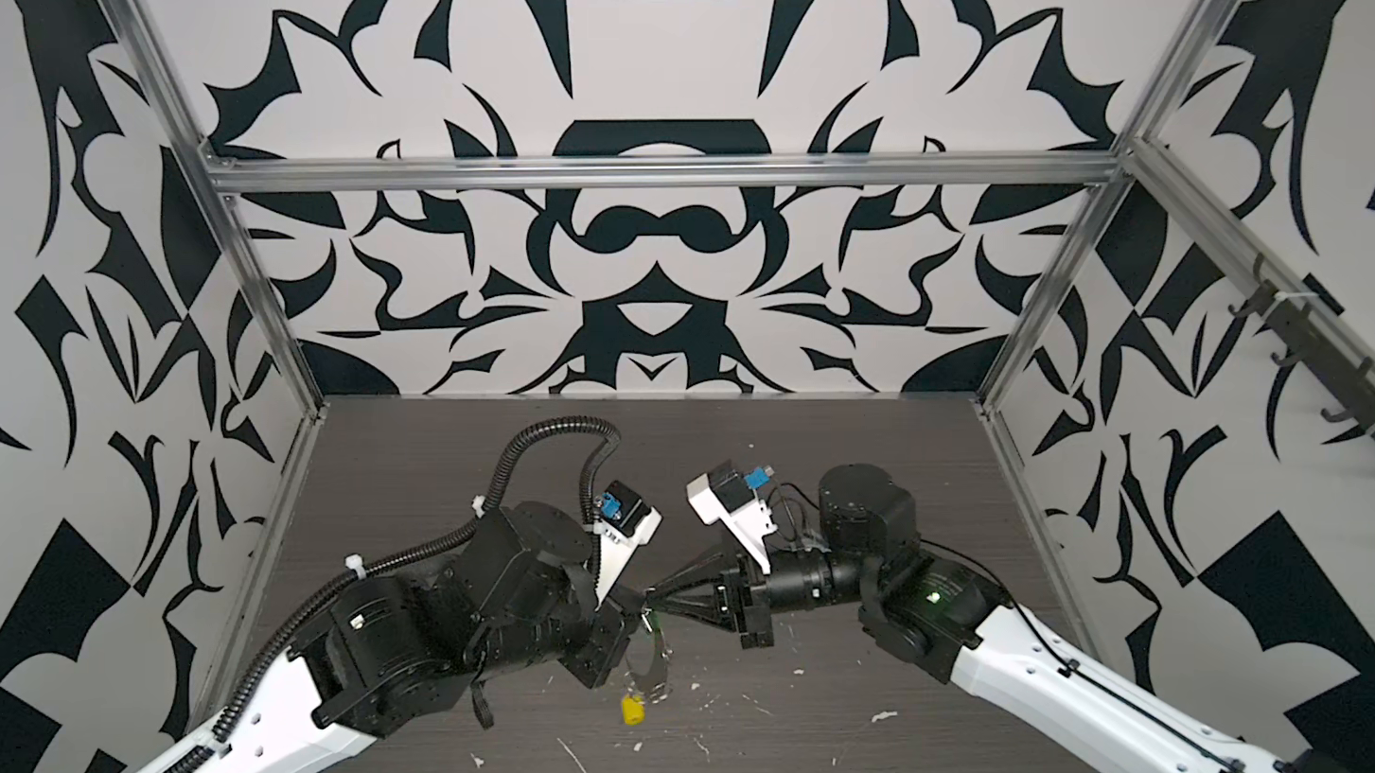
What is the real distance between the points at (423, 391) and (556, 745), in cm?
68.2
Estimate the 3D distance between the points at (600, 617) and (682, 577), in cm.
10.7
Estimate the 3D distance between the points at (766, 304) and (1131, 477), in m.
0.555
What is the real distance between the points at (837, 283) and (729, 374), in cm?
23.4
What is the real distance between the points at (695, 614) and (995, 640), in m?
0.230
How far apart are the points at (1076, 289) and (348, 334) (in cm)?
112.5
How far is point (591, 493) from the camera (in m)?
0.512
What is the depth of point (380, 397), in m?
1.265
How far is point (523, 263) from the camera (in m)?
1.078
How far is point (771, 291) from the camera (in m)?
1.126
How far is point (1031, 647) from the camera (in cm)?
50.0
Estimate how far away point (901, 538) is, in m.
0.545
